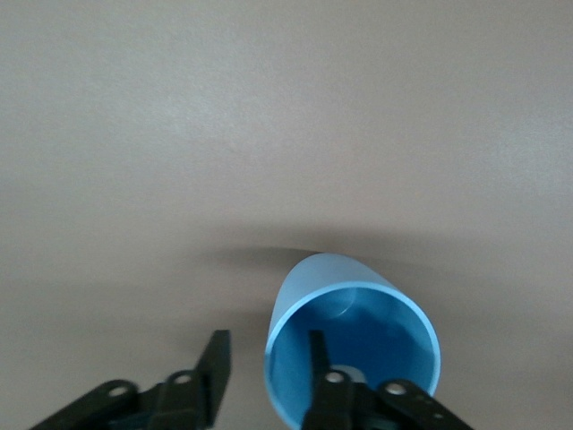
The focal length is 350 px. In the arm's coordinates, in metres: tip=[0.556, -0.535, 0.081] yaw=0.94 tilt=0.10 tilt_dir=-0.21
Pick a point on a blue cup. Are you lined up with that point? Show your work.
Blue cup: pixel (354, 354)
Where the gripper would land: (267, 350)
Gap right in the image: about 0.051 m
Gap up in the image: about -0.031 m
Image right, in the arm's axes = (cos(yaw), sin(yaw)) = (cos(0.94), sin(0.94)) = (0.590, 0.808)
Image up, in the arm's axes = (-sin(yaw), cos(yaw)) = (-0.808, 0.590)
Move = gap right * image right + gap up * image up = 0.051 * (0.590, 0.808) + (-0.031) * (-0.808, 0.590) = (0.055, 0.023) m
Goal = tip + move = (0.556, -0.535) + (0.055, 0.023) = (0.611, -0.512) m
Length of the move = sqrt(0.055^2 + 0.023^2) = 0.060 m
Lined up (within 0.02 m)? 0.060 >= 0.02, so no
